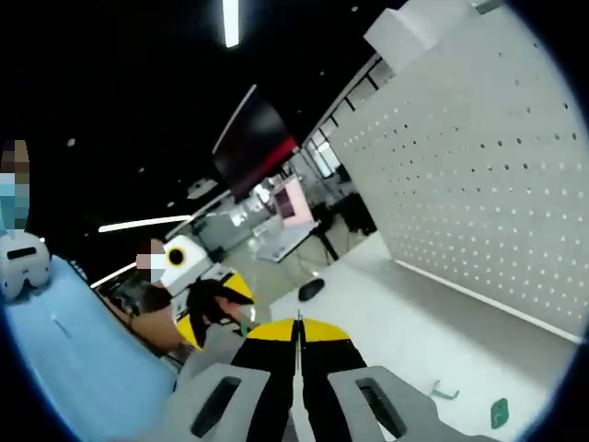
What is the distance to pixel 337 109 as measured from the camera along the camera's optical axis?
419.5cm

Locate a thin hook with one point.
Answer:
(445, 395)

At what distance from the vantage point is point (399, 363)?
0.226 meters

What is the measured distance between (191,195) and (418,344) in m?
5.306

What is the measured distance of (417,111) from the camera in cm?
17.8

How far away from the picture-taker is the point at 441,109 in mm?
143

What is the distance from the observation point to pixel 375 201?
41.5 centimetres

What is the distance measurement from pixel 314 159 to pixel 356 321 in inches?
221.13

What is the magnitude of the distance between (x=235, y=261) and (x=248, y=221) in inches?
47.02

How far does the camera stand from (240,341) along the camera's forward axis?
1.277 ft

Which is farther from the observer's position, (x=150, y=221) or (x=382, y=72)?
(x=150, y=221)

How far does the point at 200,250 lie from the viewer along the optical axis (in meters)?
0.241

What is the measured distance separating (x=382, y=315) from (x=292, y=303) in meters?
0.326

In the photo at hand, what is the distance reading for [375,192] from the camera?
0.399 metres

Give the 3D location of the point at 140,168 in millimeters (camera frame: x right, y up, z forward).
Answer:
(-2529, 954, 2267)

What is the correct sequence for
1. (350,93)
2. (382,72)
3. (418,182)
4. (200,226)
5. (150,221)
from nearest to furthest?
(418,182)
(382,72)
(350,93)
(150,221)
(200,226)

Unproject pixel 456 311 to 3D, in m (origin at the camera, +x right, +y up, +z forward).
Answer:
(0.276, -0.146, 0.233)

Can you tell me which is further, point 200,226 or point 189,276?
point 200,226
